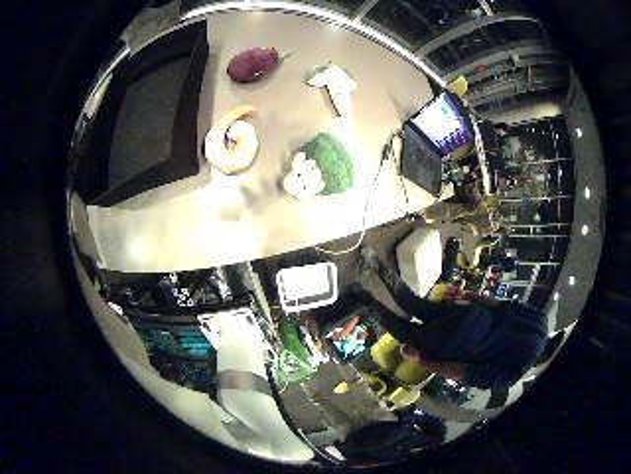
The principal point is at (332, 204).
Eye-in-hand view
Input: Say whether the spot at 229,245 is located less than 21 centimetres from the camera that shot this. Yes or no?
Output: no
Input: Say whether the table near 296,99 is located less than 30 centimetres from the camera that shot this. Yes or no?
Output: no
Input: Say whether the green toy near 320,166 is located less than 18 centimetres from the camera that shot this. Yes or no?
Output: no
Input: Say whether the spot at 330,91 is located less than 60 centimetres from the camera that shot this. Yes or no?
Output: yes
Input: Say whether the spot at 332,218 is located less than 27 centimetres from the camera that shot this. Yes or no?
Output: no
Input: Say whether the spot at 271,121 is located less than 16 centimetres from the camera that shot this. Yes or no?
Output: no
